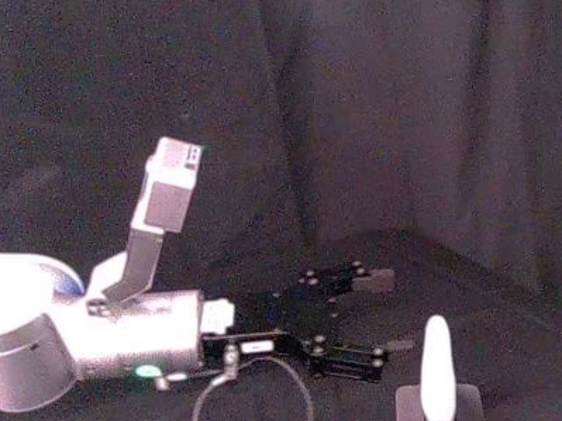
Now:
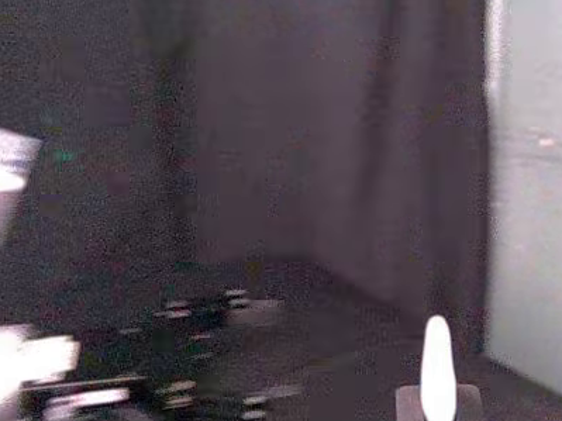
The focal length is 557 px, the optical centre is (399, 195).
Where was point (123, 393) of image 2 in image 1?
[275, 344]
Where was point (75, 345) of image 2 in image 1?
[233, 306]
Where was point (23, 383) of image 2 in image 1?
[201, 334]
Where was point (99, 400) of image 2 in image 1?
[257, 349]
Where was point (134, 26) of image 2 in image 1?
[256, 29]
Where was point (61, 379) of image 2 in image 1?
[227, 332]
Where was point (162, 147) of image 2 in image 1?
[285, 135]
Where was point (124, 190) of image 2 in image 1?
[255, 175]
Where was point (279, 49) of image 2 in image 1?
[383, 38]
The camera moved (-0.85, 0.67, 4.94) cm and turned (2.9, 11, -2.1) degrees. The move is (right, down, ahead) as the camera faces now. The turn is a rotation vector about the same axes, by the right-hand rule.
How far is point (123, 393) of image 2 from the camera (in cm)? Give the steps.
In image 1: (275, 344)
Lens distortion: small
Without the rotation = (275, 344) rotated by (-2.9, -11, 2.1) degrees = (147, 379)
Shift in x = 147 - 123 = 24 px
Pixels from centre = 147 - 399 = -252 px
Depth = (focal length * move right - pixels from centre * move ahead) / shift = (557 * (-0.85) - (-252) * 4.94) / 24 = (-473.45 - (-1244.88)) / 24 = 771.43 / 24 = 32.1 cm
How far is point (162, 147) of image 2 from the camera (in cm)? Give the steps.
In image 1: (285, 135)
Lens distortion: small
Without the rotation = (285, 135) rotated by (-2.9, -11, 2.1) degrees = (170, 154)
Shift in x = 170 - 162 = 8 px, too small to triangulate
Depth: about 74.8 cm
